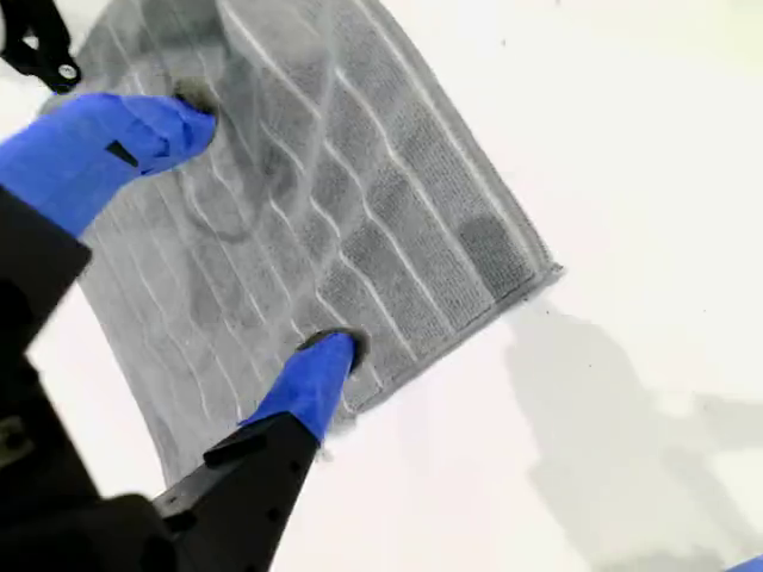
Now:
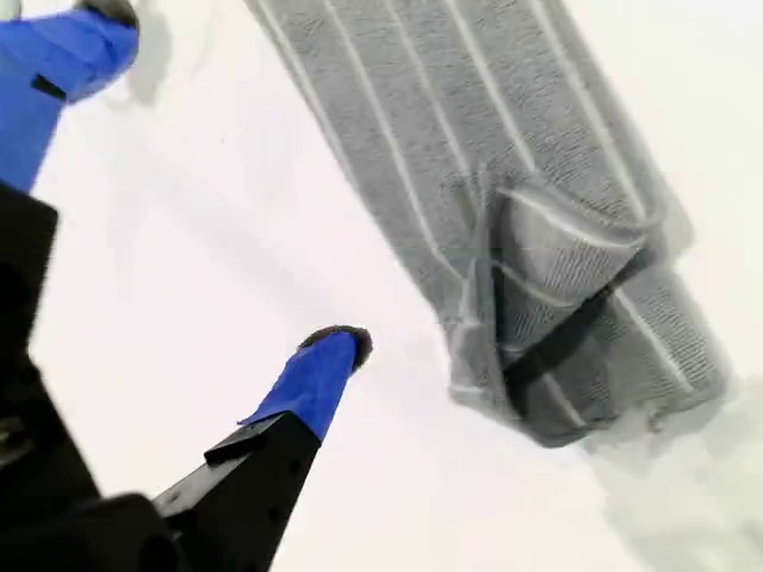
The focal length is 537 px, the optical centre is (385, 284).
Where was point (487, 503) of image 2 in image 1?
out of view
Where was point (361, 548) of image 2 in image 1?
out of view
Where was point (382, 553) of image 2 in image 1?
out of view
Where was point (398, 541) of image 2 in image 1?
out of view
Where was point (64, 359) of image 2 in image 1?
out of view
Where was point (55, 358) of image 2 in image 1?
out of view
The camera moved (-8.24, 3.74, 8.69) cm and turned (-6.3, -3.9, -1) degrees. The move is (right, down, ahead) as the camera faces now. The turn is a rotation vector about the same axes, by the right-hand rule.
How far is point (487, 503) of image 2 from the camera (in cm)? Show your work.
In image 1: out of view, so can't triangulate
Estimated depth ~ 22.6 cm
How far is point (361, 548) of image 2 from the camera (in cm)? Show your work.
In image 1: out of view, so can't triangulate
Estimated depth ~ 25.2 cm
